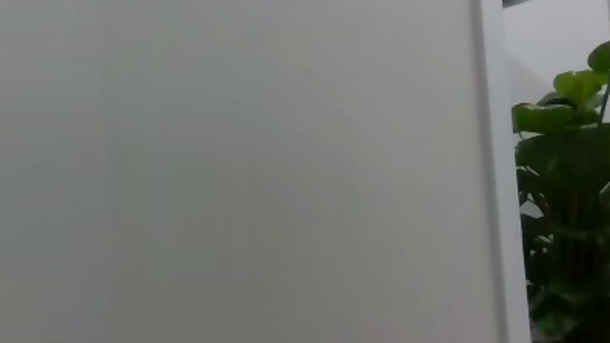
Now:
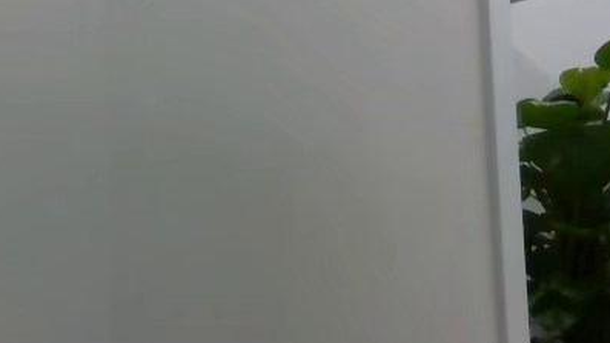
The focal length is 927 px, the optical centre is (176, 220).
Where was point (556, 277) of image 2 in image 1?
[556, 281]
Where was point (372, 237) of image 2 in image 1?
[370, 244]
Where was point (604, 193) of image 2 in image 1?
[601, 195]
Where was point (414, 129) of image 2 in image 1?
[409, 136]
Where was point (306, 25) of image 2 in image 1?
[299, 34]
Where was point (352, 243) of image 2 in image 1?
[351, 251]
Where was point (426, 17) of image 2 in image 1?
[419, 24]
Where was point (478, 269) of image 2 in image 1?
[477, 274]
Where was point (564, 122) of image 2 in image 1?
[559, 125]
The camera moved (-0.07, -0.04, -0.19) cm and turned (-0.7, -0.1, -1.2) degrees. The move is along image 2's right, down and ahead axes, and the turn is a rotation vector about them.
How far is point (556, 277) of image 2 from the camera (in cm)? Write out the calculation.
In image 1: (556, 281)
Lens distortion: small
Without the rotation = (556, 281) rotated by (0.7, 0.1, 1.2) degrees = (556, 278)
Disparity in y = 278 - 277 = 1 px, too small to triangulate
Estimated depth ≈ 246.1 cm
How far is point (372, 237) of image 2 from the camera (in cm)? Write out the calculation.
In image 1: (370, 244)
Lens distortion: small
Without the rotation = (370, 244) rotated by (0.7, 0.1, 1.2) degrees = (371, 237)
Disparity in x = 371 - 372 = -1 px, too small to triangulate
Estimated depth ≈ 89.9 cm
